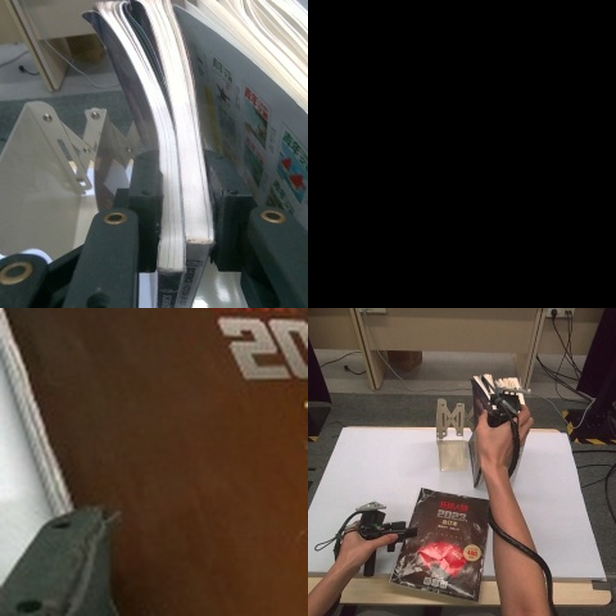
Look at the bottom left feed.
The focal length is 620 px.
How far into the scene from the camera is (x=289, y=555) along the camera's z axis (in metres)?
0.154

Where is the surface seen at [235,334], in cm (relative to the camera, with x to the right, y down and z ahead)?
(2.6, -3.9, 19.0)

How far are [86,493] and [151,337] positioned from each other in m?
0.055

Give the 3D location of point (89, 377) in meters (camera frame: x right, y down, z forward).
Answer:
(-0.016, -0.021, 0.156)

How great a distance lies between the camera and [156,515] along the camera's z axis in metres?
0.144

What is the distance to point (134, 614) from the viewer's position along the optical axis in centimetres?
12.8

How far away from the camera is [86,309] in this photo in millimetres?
167

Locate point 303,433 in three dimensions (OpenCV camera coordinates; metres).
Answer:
(0.045, -0.008, 0.180)

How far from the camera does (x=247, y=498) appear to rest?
0.518 feet

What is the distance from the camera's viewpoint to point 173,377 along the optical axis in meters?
0.169

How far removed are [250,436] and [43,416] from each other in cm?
5.8

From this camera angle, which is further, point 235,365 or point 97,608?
point 235,365

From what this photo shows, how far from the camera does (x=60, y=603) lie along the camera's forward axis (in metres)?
0.071

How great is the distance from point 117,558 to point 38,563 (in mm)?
53

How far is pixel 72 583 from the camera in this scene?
76 mm

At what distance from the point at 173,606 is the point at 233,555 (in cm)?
2.2

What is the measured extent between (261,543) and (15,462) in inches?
2.46

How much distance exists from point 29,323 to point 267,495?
0.243 feet

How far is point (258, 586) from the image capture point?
0.145 metres
